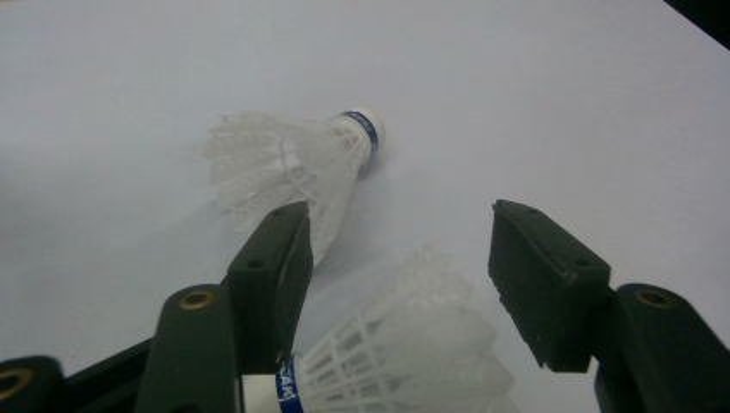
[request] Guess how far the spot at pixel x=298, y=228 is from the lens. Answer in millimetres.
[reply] The depth is 91 millimetres.
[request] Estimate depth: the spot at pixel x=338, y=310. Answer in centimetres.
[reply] Close to 15.1 centimetres.
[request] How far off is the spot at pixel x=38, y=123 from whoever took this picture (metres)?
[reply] 0.169 metres.
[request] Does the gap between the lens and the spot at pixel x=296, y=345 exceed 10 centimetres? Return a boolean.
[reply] True
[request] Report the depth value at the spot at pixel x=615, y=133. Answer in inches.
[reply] 9.3 inches, roughly.
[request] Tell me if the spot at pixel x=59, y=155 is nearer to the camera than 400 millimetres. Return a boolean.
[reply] True
